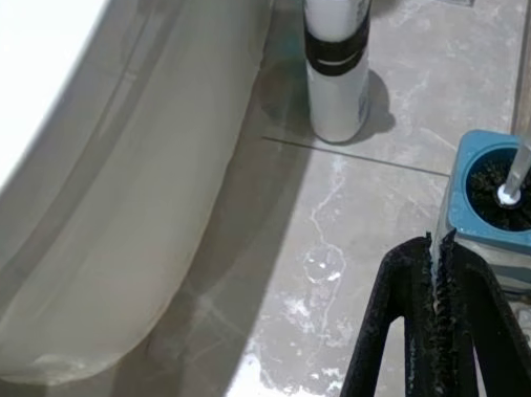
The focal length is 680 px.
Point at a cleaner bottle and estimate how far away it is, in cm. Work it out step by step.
Pixel: (335, 31)
Edges: (303, 30), (369, 30)
Apparent span = 369 − 303 = 66 px
True span ≈ 5.9 cm
Distance = focal length × true span ÷ apparent span = 680 × 5.9 ÷ 66 = 60.8 cm
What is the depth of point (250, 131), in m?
0.764
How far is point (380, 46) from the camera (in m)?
0.805
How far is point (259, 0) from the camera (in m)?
0.771
